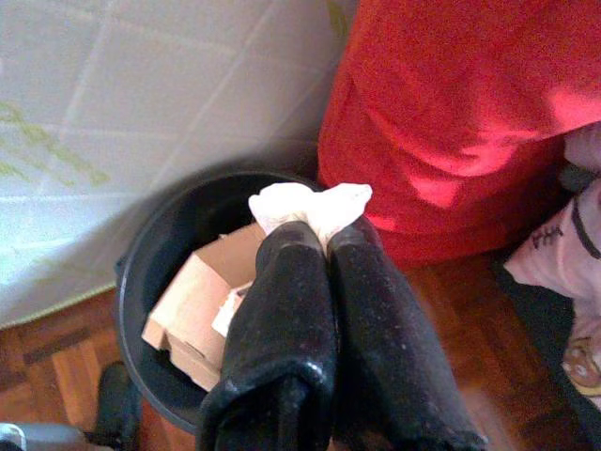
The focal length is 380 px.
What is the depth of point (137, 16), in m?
0.230
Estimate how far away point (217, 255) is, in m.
0.506
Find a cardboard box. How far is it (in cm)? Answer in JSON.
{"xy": [192, 305], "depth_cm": 49.8}
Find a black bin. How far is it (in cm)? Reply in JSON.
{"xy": [155, 268], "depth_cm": 47.0}
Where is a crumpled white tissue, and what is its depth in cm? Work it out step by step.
Location: (309, 204)
Edge pixels: (254, 218), (358, 218)
Apparent span = 358 - 254 = 104 px
Actual span ≈ 2.7 cm
Distance = focal length × actual span / apparent span = 380 × 2.7 / 104 = 9.9 cm
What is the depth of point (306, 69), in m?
0.363
